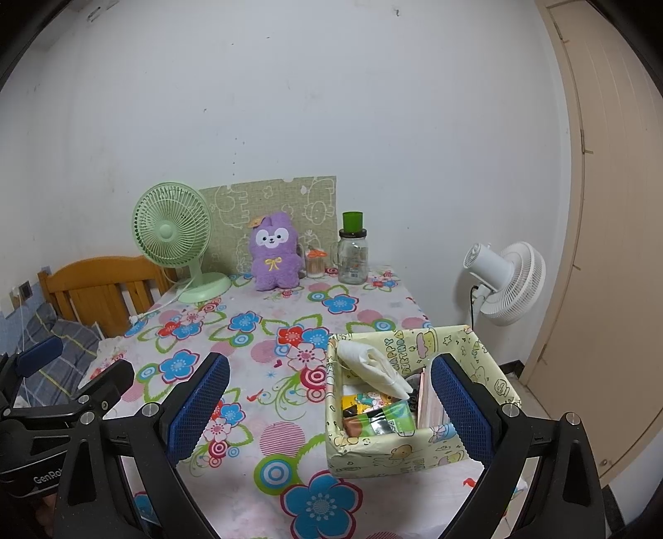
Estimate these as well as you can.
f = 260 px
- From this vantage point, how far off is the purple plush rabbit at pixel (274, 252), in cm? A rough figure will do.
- In this image, the depth of the purple plush rabbit at pixel (274, 252) is roughly 66 cm.
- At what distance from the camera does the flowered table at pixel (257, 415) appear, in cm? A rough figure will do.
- The depth of the flowered table at pixel (257, 415) is 32 cm.
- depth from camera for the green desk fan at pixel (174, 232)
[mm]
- The depth of the green desk fan at pixel (174, 232) is 509 mm.
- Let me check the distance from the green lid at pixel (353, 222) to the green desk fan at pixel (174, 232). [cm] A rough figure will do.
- The Euclidean distance from the green lid at pixel (353, 222) to the green desk fan at pixel (174, 232) measures 44 cm.
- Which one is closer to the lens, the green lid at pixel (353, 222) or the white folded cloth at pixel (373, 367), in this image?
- Checking the green lid at pixel (353, 222) against the white folded cloth at pixel (373, 367), the one with less depth is the white folded cloth.
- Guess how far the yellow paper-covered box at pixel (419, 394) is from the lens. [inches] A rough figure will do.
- From the viewpoint of this photo, the yellow paper-covered box at pixel (419, 394) is 11 in away.
